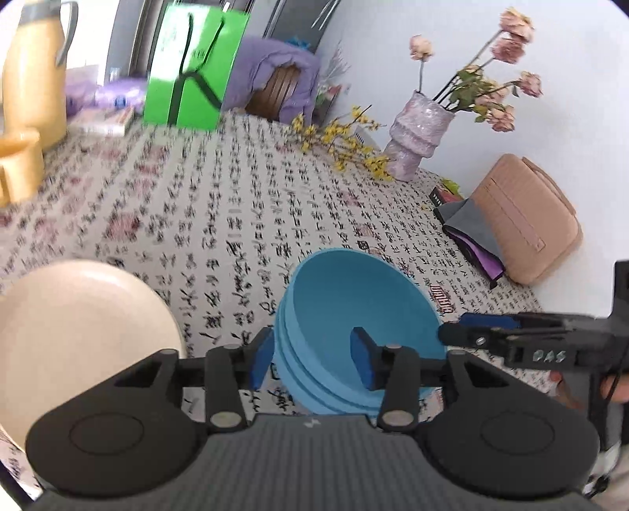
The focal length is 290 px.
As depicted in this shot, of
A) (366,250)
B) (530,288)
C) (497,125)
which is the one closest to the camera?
(366,250)

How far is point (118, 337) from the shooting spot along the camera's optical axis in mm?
231

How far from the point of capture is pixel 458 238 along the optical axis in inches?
24.14

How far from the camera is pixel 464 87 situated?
1.819 feet

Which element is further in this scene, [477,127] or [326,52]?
[326,52]

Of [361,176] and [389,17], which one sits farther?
[389,17]

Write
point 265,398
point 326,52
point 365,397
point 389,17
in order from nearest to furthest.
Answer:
point 365,397
point 265,398
point 389,17
point 326,52

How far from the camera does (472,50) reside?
0.853 meters

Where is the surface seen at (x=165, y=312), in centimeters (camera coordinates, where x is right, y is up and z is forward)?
(-13.3, -4.5, 23.9)

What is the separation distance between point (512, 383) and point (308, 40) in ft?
10.933

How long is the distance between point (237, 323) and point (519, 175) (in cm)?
73.6

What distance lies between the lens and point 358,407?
7.16 inches

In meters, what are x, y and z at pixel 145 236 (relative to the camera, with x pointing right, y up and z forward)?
(-0.211, 0.032, 0.326)

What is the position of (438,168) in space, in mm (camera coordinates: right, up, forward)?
(502, 377, 1065)

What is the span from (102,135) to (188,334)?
46.5cm

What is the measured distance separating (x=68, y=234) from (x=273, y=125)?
1.901 ft

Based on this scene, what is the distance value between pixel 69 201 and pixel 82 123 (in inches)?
9.71

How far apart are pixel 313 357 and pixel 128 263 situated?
0.245 meters

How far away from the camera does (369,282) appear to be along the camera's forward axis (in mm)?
288

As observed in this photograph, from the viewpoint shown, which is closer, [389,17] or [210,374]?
[210,374]

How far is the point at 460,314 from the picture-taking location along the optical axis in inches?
17.97

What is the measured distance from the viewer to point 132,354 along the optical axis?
22.7cm

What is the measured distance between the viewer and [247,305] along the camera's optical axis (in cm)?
32.0
